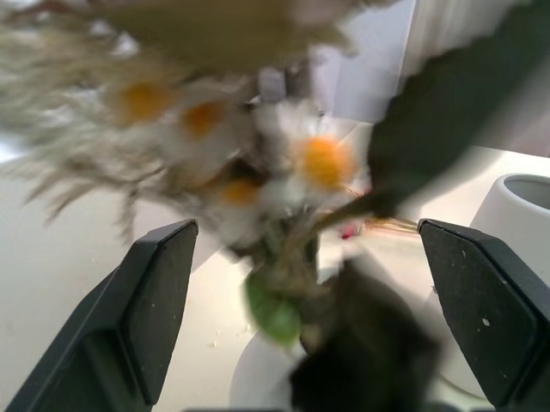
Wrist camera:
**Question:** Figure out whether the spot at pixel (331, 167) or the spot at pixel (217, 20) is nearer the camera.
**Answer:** the spot at pixel (217, 20)

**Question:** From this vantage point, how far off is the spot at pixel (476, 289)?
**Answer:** 76 mm

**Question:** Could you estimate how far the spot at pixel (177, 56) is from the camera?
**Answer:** 80 mm

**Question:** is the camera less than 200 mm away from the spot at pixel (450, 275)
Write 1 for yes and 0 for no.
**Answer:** 1

